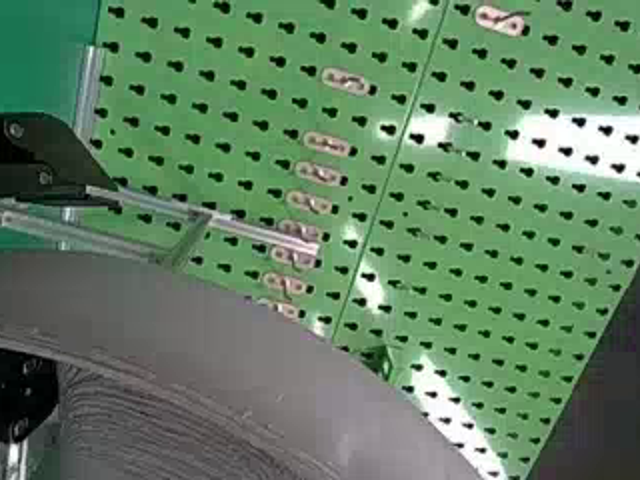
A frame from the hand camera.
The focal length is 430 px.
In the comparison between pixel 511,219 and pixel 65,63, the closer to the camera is pixel 65,63.
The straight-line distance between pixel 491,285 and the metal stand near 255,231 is 17.2 inches.
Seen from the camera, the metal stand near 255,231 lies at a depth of 27.9 inches.
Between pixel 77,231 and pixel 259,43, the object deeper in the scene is pixel 259,43.
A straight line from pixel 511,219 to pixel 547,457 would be 25.1 inches long.
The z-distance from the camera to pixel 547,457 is 40.7 inches.
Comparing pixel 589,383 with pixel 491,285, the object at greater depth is pixel 589,383.
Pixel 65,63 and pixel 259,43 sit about 10.9 inches from each other.
